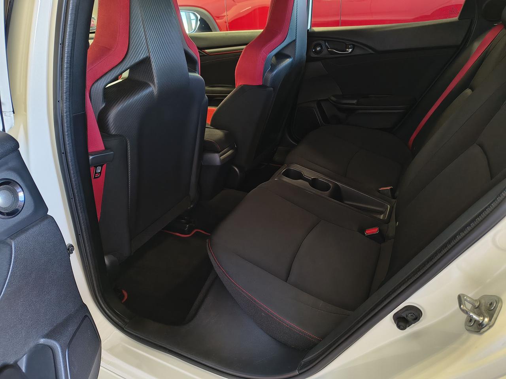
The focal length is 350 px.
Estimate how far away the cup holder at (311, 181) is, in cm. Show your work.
Edge pixels: (283, 170), (331, 189)
True size ≈ 18.3 cm
Size in pixels = √((331 − 283)² + (189 − 170)²) = 52 px
Distance = focal length × true size / size in pixels = 350 × 18.3 / 52 = 123.2 cm
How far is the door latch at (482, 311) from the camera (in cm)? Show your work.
Edge pixels: (458, 304), (502, 304)
True size ≈ 5.9 cm
Size in pixels = 502 − 458 = 44 px
Distance = focal length × true size / size in pixels = 350 × 5.9 / 44 = 46.9 cm
